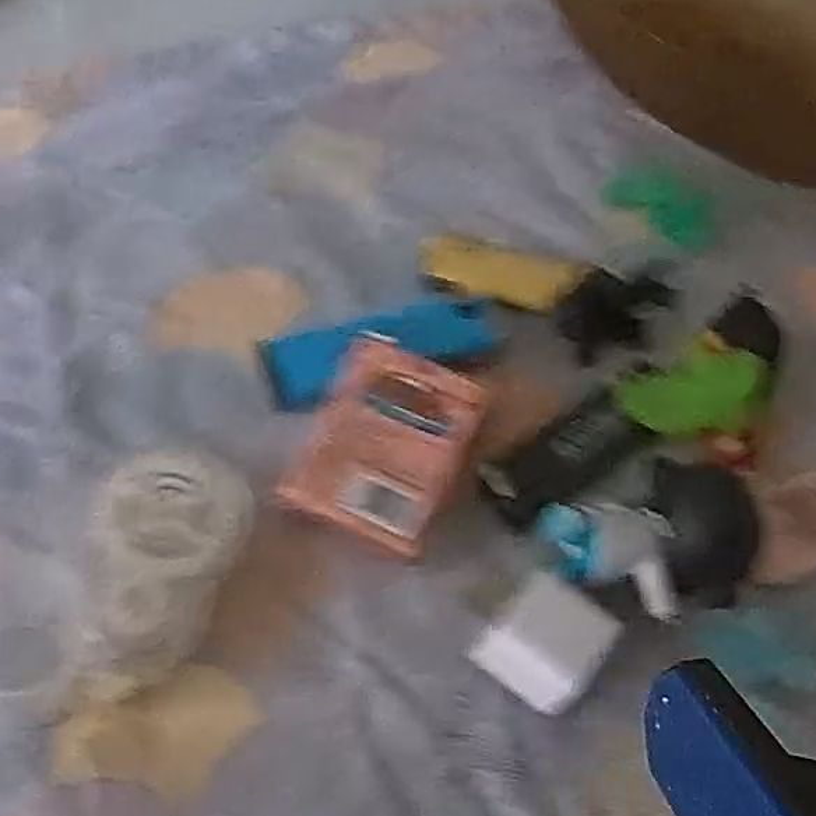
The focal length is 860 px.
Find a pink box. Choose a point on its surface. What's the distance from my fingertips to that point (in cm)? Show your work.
Where the fingertips would meet: pixel (282, 643), depth ≈ 13.1 cm
Pink box: pixel (383, 449), depth ≈ 24.1 cm
Forward = object depth - fingertip depth = 24.1 - 13.1 = 11.0 cm
Right of the fingertips ≈ 2.8 cm
Down from the fingertips ≈ -2.6 cm
Distance = sqrt(forward^2 + right^2 + down^2) = sqrt(11.0^2 + 2.8^2 + (-2.6)^2) = 11.6 cm
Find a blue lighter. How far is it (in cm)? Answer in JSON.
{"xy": [376, 344], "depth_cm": 25.5}
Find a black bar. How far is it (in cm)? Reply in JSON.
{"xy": [572, 449], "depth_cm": 25.8}
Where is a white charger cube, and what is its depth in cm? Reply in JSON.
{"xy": [544, 660], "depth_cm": 20.7}
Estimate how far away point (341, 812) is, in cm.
20.6
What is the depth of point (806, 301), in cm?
31.6
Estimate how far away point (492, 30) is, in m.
0.412
